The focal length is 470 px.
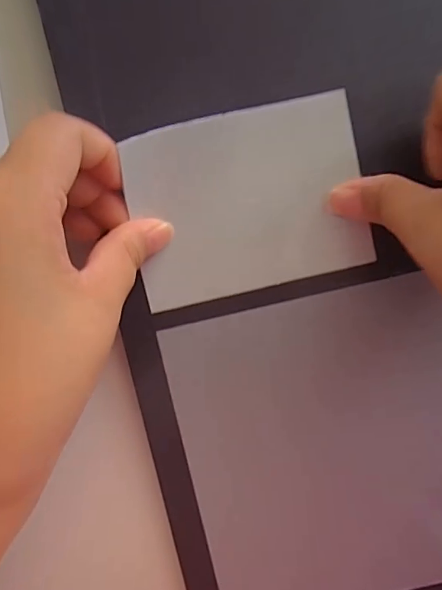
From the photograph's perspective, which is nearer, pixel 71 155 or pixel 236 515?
pixel 71 155

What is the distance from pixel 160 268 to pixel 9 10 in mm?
132

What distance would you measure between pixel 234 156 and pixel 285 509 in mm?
178

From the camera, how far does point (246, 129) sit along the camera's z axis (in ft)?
0.71

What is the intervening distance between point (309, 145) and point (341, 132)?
0.049 feet

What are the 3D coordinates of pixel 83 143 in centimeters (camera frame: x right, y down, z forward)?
(-4.9, -5.4, 16.6)

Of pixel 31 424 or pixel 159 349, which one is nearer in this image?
pixel 31 424

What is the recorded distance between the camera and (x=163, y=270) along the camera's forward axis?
222 mm

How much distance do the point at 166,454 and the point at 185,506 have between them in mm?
28

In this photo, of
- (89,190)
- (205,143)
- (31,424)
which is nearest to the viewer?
(31,424)

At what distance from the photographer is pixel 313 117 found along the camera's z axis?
0.703 feet

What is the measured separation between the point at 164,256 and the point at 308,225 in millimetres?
71

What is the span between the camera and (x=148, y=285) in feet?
0.72

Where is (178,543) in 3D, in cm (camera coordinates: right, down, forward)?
(-2.1, 12.4, 23.4)

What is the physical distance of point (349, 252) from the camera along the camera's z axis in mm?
224

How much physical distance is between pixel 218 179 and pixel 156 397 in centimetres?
10.8

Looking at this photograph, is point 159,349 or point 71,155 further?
point 159,349

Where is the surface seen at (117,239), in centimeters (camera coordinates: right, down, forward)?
(-4.2, -2.3, 18.9)

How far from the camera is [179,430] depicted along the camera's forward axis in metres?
0.23

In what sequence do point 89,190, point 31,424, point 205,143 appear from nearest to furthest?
point 31,424 → point 89,190 → point 205,143

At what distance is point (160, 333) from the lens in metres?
0.22

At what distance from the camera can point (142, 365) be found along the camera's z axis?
0.727 feet

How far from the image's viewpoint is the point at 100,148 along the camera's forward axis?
0.18 metres
